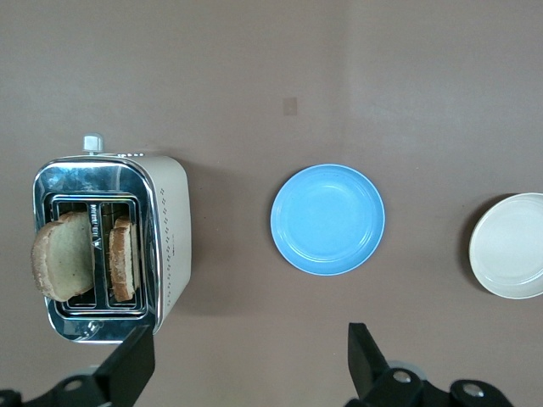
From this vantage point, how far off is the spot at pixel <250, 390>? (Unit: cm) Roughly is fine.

65 cm.

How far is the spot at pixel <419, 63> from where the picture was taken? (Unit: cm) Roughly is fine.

55 cm.

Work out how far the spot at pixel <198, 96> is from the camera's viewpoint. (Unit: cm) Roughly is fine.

55 cm.

